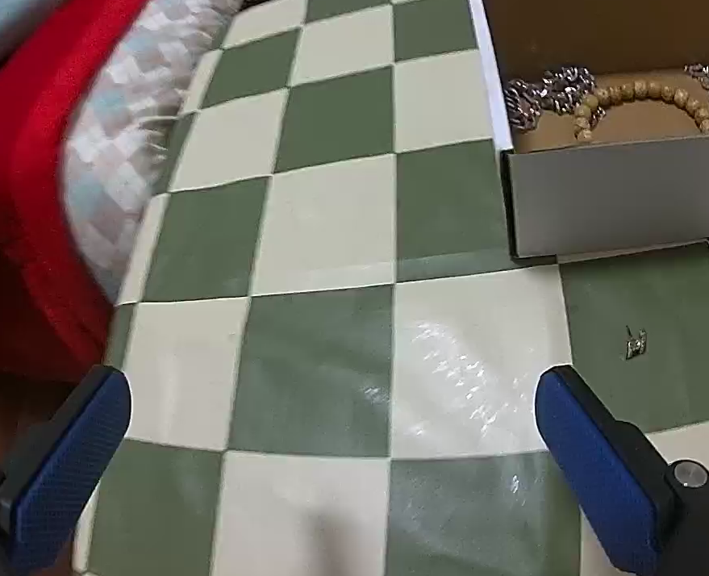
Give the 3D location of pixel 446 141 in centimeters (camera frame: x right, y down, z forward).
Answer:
(5.0, -7.7, 25.3)

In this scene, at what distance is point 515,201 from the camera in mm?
174

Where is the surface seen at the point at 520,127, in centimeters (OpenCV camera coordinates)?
(8.7, -8.1, 23.7)

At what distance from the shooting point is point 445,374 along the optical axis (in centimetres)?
19.8

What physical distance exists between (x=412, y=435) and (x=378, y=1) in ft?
1.038

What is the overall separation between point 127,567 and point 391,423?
0.480ft

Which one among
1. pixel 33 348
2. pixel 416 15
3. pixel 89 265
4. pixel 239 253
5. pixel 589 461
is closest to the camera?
pixel 589 461

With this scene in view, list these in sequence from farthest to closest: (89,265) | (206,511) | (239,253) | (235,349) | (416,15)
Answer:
(89,265)
(416,15)
(239,253)
(235,349)
(206,511)

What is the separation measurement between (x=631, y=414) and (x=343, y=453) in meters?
0.115

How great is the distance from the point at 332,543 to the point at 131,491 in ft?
0.344

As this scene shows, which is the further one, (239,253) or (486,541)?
(239,253)

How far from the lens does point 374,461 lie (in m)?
0.191

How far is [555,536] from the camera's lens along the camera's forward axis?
156 mm

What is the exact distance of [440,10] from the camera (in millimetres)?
309

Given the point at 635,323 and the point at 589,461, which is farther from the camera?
the point at 635,323

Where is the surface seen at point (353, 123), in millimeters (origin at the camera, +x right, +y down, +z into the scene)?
(0, -96, 280)

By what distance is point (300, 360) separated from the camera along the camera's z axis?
0.221 meters

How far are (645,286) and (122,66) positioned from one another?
0.434m

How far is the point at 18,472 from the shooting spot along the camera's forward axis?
0.066 meters

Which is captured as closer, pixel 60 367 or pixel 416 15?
pixel 416 15

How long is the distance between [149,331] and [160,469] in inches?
3.07

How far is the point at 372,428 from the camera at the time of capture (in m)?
0.197

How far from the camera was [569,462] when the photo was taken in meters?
0.095
